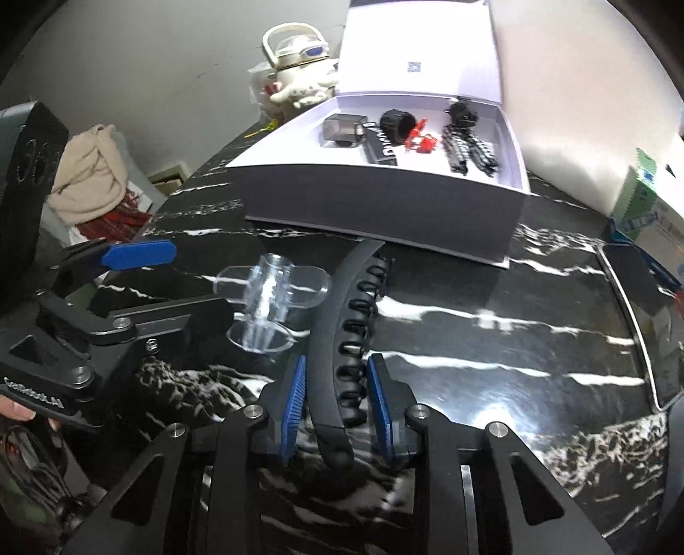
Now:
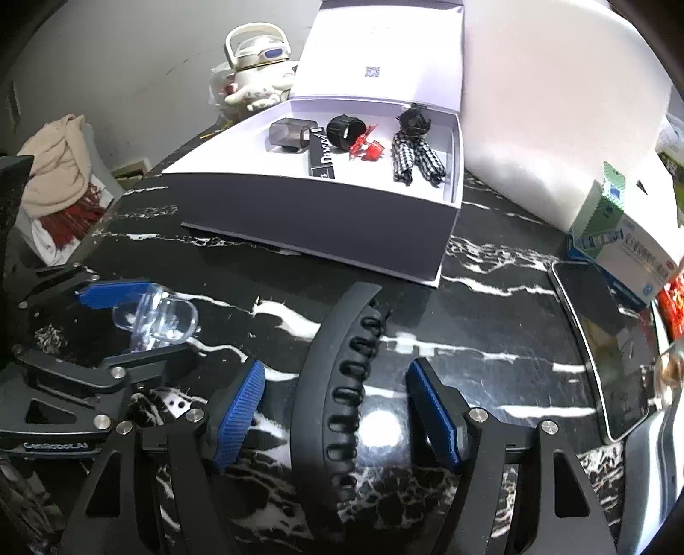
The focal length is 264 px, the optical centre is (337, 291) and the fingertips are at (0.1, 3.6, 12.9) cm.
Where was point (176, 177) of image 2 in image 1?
[242, 170]
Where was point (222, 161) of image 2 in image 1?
[282, 156]
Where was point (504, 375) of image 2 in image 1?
[569, 347]
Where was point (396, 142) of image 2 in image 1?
[448, 134]
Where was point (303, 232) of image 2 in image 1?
[377, 220]
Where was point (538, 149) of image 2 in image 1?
[577, 138]
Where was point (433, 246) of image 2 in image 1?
[503, 230]
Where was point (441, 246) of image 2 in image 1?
[511, 229]
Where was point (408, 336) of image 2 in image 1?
[488, 312]
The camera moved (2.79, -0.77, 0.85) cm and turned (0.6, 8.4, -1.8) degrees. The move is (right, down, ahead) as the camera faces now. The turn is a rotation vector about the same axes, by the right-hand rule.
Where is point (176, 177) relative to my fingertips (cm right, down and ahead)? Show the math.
Match in image 1: (242, 170)
Lens distortion: too large to triangulate
Depth: about 16.5 cm
Right of the camera: about -12.6 cm
Down from the camera: about -8.9 cm
Offset = (right, down, depth) - fingertips = (-12.6, -8.9, 16.5) - (0.1, 3.6, 12.9) = (-12.7, -12.5, 3.6) cm
Between the fingers? no
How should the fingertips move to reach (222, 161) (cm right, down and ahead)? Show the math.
Match in image 1: (282, 156)
Lens distortion: too large to triangulate
Depth: about 22.8 cm
Right of the camera: about -11.7 cm
Down from the camera: about -13.4 cm
Offset = (right, down, depth) - fingertips = (-11.7, -13.4, 22.8) - (0.1, 3.6, 12.9) = (-11.8, -17.0, 9.9) cm
Between the fingers? no
